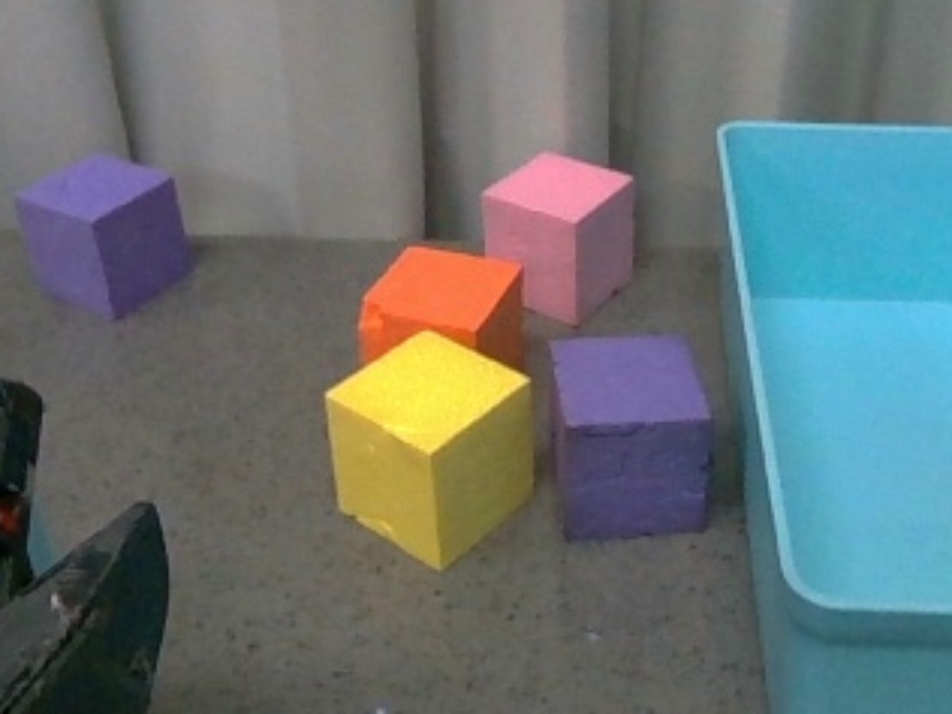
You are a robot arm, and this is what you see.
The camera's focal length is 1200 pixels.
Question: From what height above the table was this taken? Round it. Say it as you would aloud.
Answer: Thirty-five centimetres.

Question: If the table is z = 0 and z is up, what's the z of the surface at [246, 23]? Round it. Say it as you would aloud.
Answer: Thirteen centimetres.

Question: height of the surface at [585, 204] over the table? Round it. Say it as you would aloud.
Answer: Six centimetres.

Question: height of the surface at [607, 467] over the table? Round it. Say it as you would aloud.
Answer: Four centimetres.

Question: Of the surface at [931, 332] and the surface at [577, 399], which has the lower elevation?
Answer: The surface at [931, 332].

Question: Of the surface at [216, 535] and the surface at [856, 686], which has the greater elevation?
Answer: The surface at [856, 686].

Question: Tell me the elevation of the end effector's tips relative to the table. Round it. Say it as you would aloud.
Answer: Twenty-eight centimetres.

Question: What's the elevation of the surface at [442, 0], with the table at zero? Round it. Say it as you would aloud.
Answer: Thirteen centimetres.

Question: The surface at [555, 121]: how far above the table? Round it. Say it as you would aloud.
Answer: Eight centimetres.

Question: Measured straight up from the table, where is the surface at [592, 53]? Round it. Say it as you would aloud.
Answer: Eleven centimetres.

